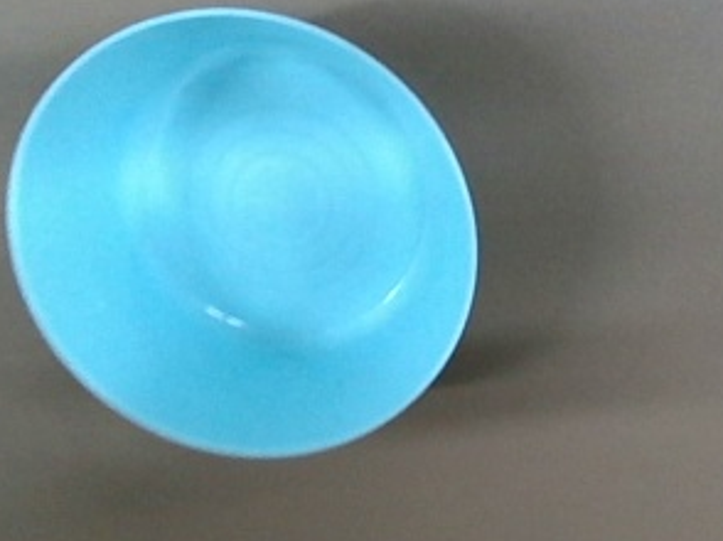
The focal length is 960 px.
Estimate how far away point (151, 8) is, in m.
0.276
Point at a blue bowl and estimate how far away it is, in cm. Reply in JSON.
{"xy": [247, 239], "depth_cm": 29.9}
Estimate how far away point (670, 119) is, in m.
0.282
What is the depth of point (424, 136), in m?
0.271
